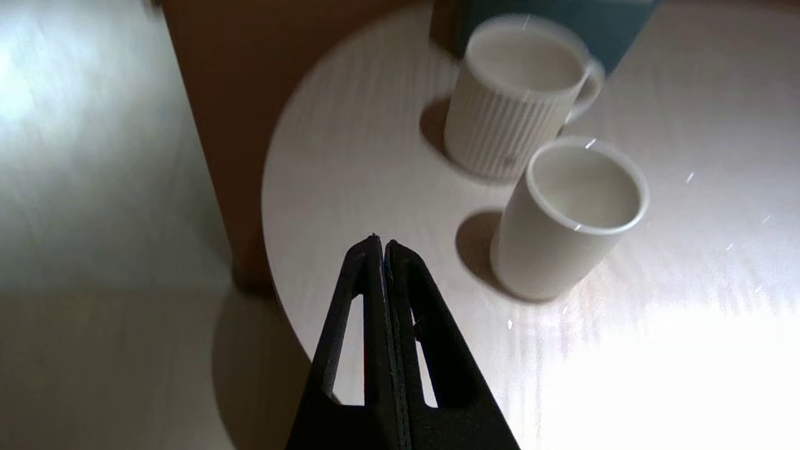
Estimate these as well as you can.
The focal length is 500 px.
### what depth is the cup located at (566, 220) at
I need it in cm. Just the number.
29.5

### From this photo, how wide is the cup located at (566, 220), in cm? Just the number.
7.4

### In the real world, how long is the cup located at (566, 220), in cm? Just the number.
11.6

